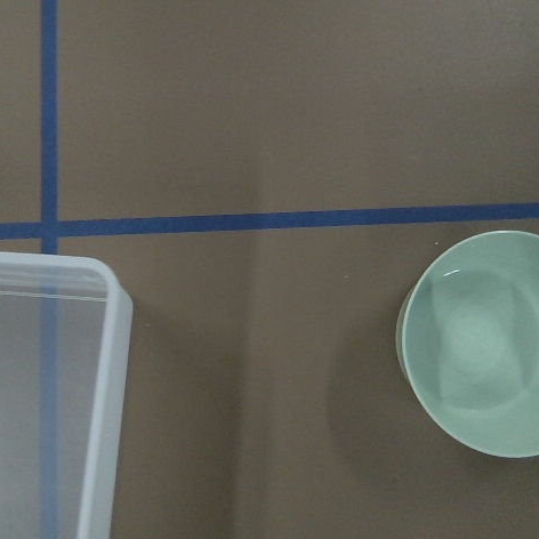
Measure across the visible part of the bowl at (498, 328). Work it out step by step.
Actual span ≈ 12.1 cm
Edge pixels: (497, 231), (497, 455)
Span in the image = 455 − 231 = 224 px
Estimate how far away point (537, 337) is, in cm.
32.6
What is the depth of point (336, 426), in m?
0.32
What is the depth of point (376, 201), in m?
0.33
